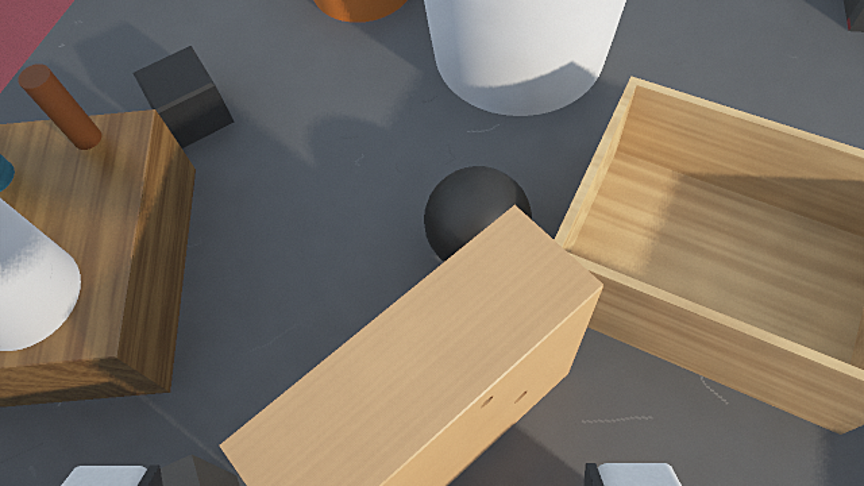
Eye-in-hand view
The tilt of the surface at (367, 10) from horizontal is 90°.
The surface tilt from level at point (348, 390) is 0°.
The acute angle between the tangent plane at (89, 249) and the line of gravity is 90°.
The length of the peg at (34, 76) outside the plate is 37 millimetres.
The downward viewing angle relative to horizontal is 62°.
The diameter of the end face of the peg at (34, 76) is 11 millimetres.
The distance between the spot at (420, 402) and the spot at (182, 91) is 198 millimetres.
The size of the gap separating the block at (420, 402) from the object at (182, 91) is 157 millimetres.
